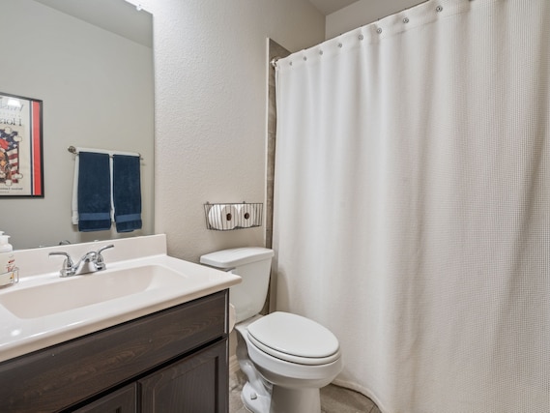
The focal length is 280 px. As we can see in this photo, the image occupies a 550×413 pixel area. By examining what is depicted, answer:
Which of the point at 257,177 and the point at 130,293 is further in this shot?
the point at 257,177

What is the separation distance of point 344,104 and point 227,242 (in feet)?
3.33

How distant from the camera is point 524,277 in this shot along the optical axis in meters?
1.16

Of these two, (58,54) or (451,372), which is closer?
(58,54)

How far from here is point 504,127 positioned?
118 cm

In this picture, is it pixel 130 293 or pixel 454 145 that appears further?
pixel 454 145

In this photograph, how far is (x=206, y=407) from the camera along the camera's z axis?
92 cm

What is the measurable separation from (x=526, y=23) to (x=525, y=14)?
0.04 m

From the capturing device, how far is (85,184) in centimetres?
111

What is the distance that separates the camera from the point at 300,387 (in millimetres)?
1158

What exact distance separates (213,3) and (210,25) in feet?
0.40

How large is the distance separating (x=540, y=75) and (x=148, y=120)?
160cm

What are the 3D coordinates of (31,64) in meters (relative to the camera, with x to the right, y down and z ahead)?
(-0.84, -0.49, 0.97)

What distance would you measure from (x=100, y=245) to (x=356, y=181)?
49.6 inches

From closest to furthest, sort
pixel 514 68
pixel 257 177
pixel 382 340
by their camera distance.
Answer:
pixel 514 68
pixel 382 340
pixel 257 177

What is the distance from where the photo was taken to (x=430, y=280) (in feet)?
4.42

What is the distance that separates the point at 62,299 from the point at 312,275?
4.08 feet

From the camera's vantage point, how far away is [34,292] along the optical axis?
0.87 metres

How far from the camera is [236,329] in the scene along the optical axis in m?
1.49

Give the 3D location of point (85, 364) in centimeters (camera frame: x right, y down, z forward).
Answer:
(-44, 37, 66)

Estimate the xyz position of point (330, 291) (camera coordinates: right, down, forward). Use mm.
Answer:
(318, 491, 1651)

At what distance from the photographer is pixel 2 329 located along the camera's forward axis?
601mm

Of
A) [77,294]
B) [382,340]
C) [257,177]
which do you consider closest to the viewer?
[77,294]
